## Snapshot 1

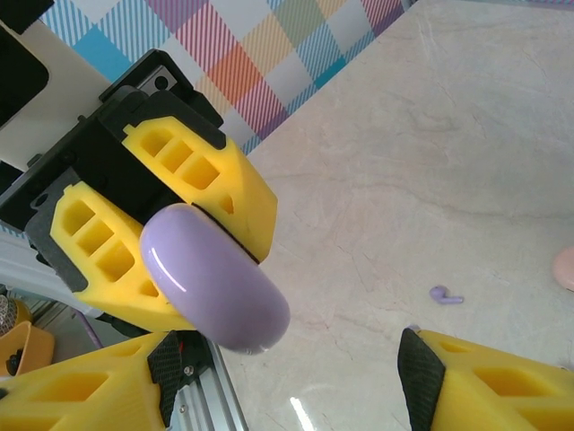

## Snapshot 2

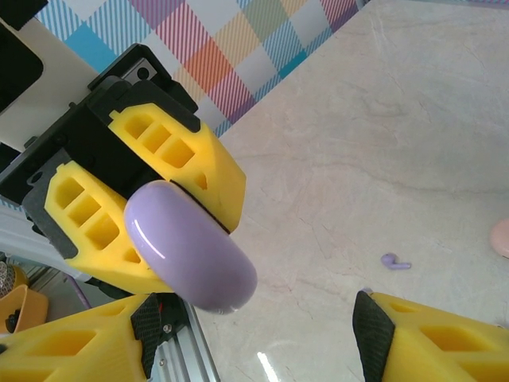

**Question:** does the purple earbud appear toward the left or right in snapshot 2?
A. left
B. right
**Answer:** B.

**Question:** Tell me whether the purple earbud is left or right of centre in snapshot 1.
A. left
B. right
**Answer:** B.

